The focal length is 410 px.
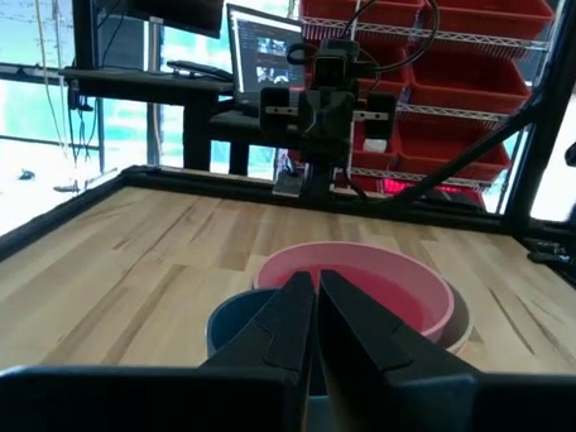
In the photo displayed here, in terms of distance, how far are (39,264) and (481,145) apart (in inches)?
28.28

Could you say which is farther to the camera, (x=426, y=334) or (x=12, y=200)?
(x=12, y=200)

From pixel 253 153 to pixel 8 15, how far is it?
3.22 metres

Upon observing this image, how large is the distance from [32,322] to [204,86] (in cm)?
80.8

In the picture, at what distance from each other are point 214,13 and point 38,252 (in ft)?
3.55

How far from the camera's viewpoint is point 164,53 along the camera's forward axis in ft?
10.58

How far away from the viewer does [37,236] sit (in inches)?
20.57

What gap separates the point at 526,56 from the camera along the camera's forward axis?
226.0cm

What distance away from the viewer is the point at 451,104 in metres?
2.23

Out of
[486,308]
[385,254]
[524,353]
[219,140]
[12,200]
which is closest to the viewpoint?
[385,254]

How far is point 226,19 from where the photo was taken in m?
1.19

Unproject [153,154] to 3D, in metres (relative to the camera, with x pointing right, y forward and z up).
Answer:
(-1.147, 3.442, 0.520)

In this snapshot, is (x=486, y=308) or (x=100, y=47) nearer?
(x=486, y=308)

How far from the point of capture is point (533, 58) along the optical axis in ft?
7.55

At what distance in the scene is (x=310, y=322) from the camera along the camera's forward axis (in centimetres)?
7.5

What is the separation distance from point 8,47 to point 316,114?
375.7cm

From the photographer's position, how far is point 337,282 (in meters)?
0.10

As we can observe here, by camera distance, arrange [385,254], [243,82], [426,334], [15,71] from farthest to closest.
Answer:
[15,71], [243,82], [385,254], [426,334]

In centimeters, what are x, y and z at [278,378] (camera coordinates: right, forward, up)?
(-0.1, 3.5, -1.4)

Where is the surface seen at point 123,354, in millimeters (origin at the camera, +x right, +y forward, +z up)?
(-142, 342, -119)

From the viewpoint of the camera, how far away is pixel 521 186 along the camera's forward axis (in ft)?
2.52

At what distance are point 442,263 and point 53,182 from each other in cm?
363.2

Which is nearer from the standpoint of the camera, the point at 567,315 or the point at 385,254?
the point at 385,254
